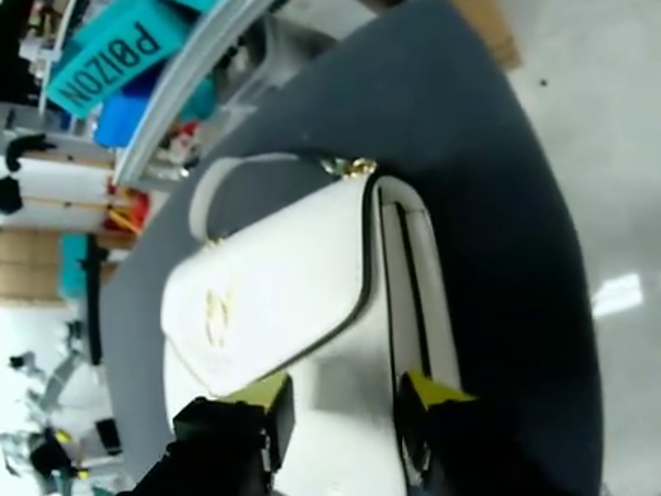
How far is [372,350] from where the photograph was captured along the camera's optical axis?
9.9 centimetres

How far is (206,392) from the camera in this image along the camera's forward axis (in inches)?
6.23

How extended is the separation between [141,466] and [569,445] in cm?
90.1

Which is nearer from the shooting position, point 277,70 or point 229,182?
point 229,182

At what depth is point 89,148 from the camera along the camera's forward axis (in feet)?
9.13

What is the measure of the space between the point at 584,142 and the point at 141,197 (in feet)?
11.95

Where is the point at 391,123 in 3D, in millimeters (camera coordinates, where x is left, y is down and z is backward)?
(-33, -69, -165)

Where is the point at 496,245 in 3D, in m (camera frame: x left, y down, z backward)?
(-0.071, -0.001, -0.124)

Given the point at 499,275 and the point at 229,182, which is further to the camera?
the point at 229,182

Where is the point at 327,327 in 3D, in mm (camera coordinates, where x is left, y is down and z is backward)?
(1, 27, -106)

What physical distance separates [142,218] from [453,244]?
350.2 cm

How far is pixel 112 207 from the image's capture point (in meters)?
2.97

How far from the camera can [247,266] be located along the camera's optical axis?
0.477 feet

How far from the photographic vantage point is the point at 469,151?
13.5 centimetres

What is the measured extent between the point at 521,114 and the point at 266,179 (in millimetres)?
180

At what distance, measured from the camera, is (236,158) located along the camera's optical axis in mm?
272

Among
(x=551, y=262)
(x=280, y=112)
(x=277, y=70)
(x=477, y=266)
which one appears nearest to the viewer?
(x=551, y=262)

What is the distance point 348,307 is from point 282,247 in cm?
4.3

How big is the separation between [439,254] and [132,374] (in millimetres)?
647

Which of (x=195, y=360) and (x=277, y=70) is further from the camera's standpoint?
(x=277, y=70)

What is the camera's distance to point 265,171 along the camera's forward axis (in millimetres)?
239

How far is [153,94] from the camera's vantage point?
61.8 centimetres

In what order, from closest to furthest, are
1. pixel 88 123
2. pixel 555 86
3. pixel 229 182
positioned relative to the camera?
pixel 229 182
pixel 555 86
pixel 88 123
